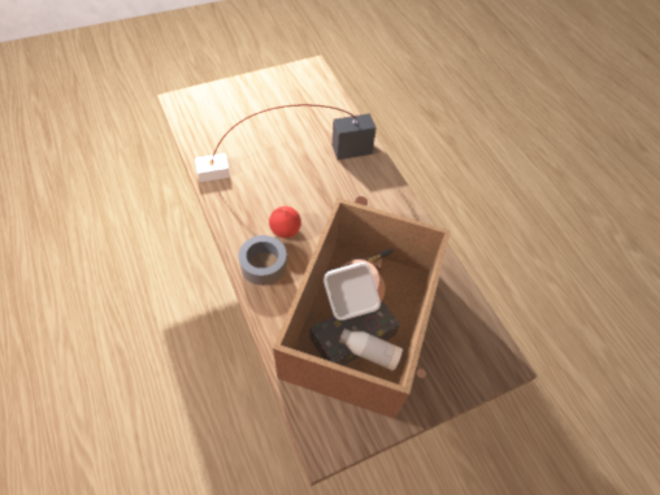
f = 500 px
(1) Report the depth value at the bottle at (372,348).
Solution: I'd say 991 mm.
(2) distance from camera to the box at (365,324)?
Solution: That's 1067 mm.
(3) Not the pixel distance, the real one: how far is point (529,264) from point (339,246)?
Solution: Best guess: 1313 mm.
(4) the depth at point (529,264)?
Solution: Depth: 2228 mm.
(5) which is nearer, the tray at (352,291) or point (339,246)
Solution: The tray at (352,291), by the look of it.
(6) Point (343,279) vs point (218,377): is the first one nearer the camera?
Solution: Yes.
